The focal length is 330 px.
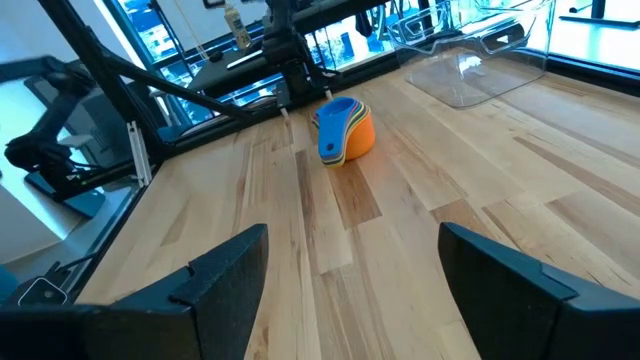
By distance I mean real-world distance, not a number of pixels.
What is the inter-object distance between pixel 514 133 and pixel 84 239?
10.818 feet

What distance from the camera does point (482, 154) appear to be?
378 millimetres

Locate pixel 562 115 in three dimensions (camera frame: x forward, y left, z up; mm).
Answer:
(386, -284, 79)

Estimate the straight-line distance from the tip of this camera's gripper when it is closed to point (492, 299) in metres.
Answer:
0.04

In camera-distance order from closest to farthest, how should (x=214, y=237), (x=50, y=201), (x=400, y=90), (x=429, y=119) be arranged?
(x=214, y=237), (x=429, y=119), (x=400, y=90), (x=50, y=201)

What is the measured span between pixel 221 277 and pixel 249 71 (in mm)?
1077

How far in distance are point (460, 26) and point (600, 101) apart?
0.29 metres

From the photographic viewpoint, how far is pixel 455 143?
0.41m

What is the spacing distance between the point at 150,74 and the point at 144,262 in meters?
0.42

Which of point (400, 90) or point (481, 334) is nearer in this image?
point (481, 334)

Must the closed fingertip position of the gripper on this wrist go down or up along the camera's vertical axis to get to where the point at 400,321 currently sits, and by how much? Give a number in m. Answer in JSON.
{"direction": "down", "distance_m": 0.089}

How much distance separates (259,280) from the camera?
95 mm

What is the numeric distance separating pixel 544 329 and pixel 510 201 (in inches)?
11.00

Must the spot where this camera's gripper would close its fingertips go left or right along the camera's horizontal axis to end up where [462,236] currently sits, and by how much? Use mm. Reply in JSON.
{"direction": "right", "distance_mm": 28}

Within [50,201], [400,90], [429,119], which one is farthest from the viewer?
[50,201]

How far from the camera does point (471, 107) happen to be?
47.6 centimetres

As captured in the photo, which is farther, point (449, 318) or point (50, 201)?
point (50, 201)

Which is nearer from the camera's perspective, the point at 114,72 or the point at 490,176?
the point at 490,176

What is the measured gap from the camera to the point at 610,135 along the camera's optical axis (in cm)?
33.2

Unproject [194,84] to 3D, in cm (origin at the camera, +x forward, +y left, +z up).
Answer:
(109.6, 44.9, 33.0)

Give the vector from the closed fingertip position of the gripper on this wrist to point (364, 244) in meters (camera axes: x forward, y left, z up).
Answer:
(0.217, -0.028, -0.045)

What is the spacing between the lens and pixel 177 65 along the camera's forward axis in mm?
3541

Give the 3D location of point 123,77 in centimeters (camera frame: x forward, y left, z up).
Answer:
(68.2, 43.2, 22.1)

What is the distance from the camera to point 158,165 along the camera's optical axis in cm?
74.2

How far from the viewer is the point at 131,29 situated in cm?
324.3

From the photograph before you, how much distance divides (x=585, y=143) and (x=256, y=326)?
0.38 metres

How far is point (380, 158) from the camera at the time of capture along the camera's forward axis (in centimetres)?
44.6
